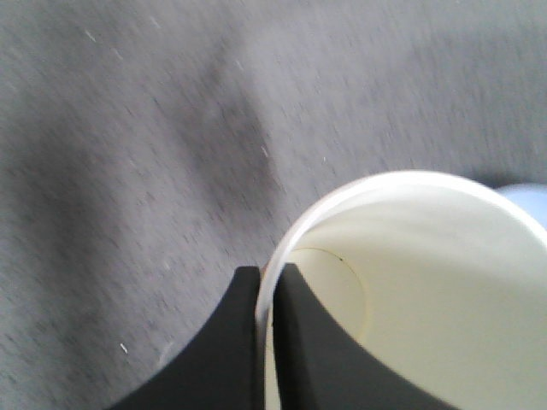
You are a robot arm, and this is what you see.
**Depth to the surface at <312, 139>, please.**
Around 0.363 m.

**The surface at <70, 260> vs the surface at <434, 18>: is the first one farther from the camera?**
No.

**Could you check which is nearer to the camera, the surface at <406, 136> or the surface at <505, 309>?**
The surface at <505, 309>.

**Let me know the depth of the surface at <332, 19>.**
Around 0.399 m.

**how far is the surface at <505, 309> from the surface at <312, 139> in real life**
Around 0.252 m.

**Estimate the distance from the camera to the surface at <338, 246>.**
Around 0.175 m.

